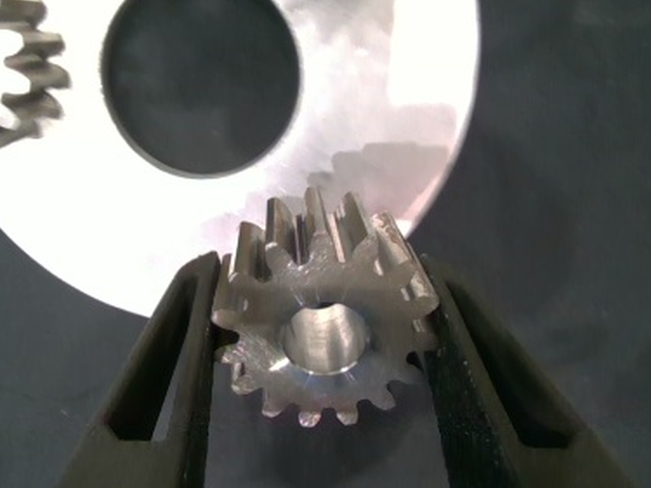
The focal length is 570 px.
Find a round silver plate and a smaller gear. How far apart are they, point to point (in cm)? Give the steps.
Round silver plate: at (410, 120), depth ≈ 14.8 cm
Smaller gear: at (325, 327), depth ≈ 11.1 cm
Gap across the image ≈ 5.8 cm
Depth gap = 14.8 − 11.1 = 3.7 cm
Distance = √(gap across the image² + depth gap²) = √(5.8² + 3.7²) = 6.9 cm
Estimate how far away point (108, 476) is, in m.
0.07
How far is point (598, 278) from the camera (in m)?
0.17
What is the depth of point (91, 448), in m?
0.07
